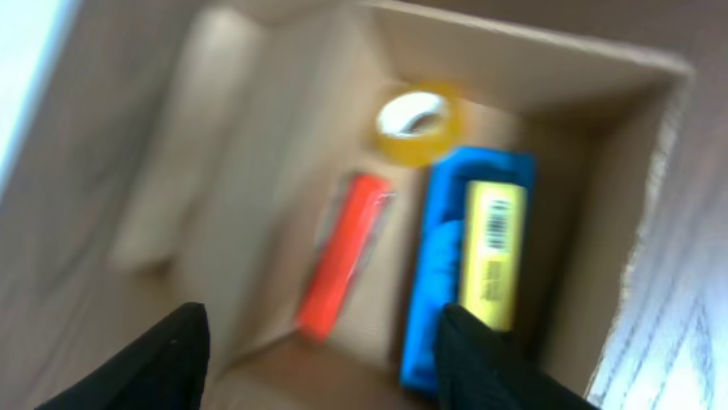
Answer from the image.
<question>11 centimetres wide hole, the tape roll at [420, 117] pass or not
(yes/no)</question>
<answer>yes</answer>
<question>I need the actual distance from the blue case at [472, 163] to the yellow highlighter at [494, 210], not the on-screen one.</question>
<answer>About 4 centimetres apart.</answer>
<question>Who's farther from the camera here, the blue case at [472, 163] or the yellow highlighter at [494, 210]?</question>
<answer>The blue case is deeper.</answer>
